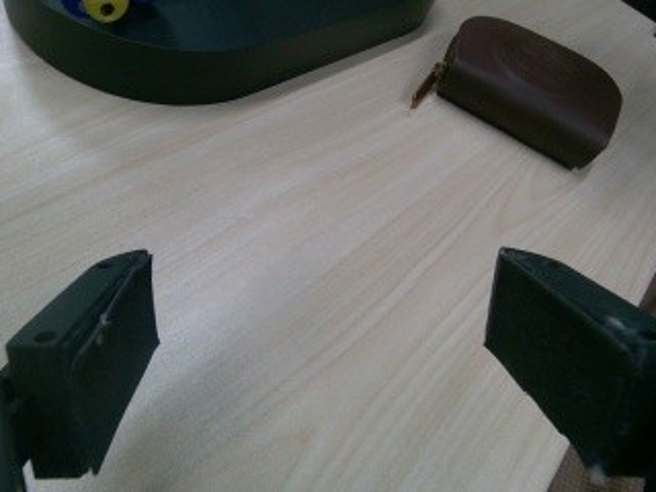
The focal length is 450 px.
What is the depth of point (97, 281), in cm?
8.2
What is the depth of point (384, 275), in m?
0.187
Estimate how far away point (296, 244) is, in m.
0.183
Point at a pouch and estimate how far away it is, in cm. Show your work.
Location: (534, 87)
Edge pixels: (448, 50), (614, 130)
Apparent size = sqrt((614 - 448)**2 + (130 - 50)**2) = 184 px
True size ~ 10.3 cm
Depth = focal length * true size / apparent size = 450 * 10.3 / 184 = 25.2 cm
